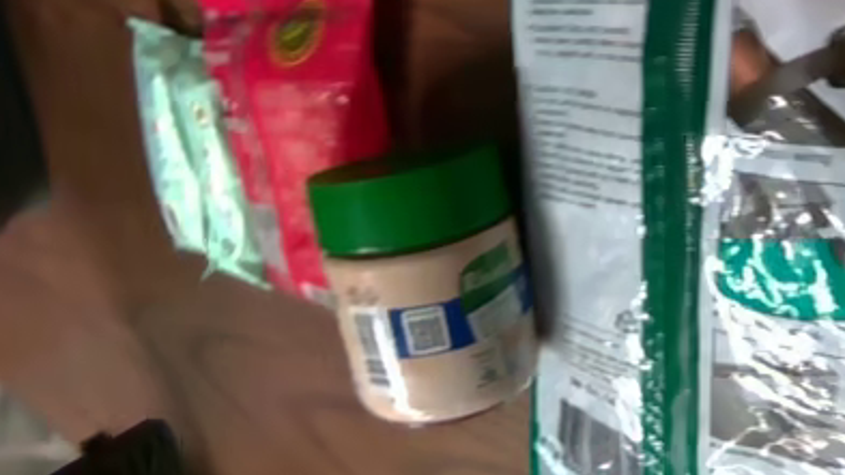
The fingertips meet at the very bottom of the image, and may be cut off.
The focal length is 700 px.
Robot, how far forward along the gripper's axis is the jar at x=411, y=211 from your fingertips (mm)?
120mm
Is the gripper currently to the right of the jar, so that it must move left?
Yes
